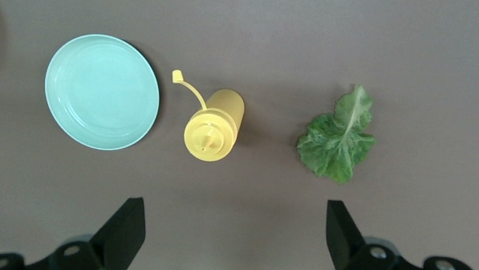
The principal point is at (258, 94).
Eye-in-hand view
> Along the camera's axes (x forward, y right, z down), how many centimeters is the yellow squeeze bottle from the gripper's fingertips in x, in y, and in z? Make each value positive if it lies on that axis's positive side of the fingertips.
(20.3, -4.5, -1.6)
> Assuming the axes x forward, y right, z down, what is the location of the green lettuce leaf in centimeters relative to the camera?
(51.9, 12.6, 8.4)
